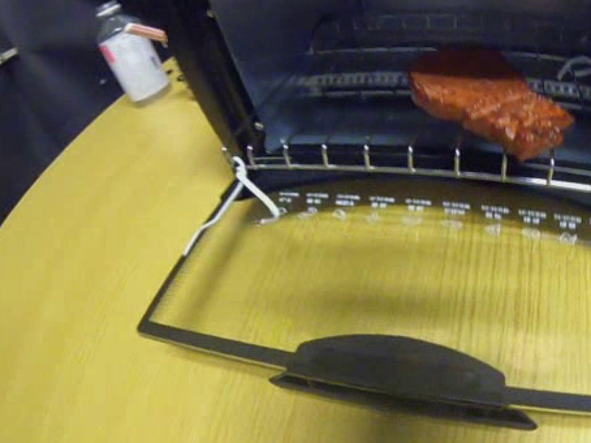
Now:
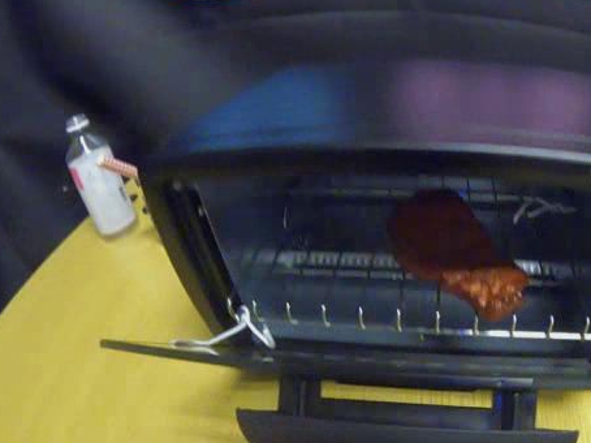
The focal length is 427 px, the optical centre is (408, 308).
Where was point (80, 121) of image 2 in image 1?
[110, 6]
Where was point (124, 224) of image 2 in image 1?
[156, 90]
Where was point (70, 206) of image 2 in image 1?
[106, 93]
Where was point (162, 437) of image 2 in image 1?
[165, 268]
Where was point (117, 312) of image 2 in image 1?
[142, 163]
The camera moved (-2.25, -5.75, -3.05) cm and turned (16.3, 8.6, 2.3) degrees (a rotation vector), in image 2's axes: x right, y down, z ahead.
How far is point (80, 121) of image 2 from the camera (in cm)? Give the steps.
In image 1: (110, 6)
Lens distortion: too large to triangulate
Depth by eye ≈ 32.6 cm
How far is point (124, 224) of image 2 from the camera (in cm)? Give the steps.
In image 1: (156, 90)
Lens distortion: too large to triangulate
Depth by eye ≈ 43.0 cm
